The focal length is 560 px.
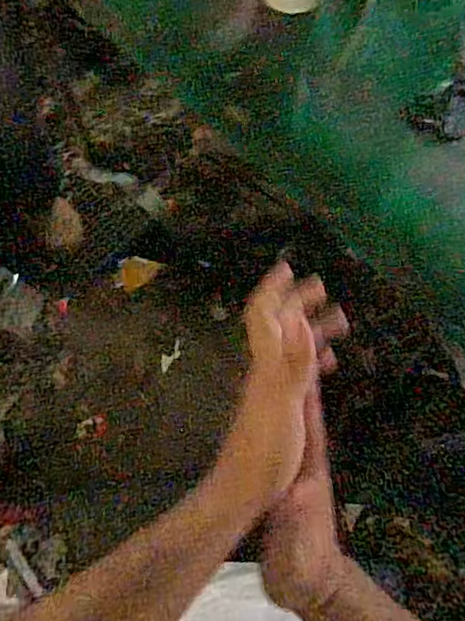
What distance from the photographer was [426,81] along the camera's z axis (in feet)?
2.487

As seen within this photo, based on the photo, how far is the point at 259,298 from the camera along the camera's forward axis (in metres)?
1.140

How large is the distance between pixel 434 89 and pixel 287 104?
9.91 inches

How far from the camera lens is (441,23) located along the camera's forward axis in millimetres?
714

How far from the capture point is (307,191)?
95.5 cm

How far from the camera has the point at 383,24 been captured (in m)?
0.754

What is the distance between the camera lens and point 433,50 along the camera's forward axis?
28.84 inches

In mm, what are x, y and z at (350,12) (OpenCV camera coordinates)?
(174, -443, 768)

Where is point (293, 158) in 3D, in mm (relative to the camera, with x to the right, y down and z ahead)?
(106, -270, 946)

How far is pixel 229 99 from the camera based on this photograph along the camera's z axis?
38.38 inches

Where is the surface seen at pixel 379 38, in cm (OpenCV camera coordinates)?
(21.5, -40.1, 76.8)

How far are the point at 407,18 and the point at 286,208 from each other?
374 millimetres

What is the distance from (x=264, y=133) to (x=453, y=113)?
0.332 meters

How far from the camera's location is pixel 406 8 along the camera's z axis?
0.728 m

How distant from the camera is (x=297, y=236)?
3.287 feet
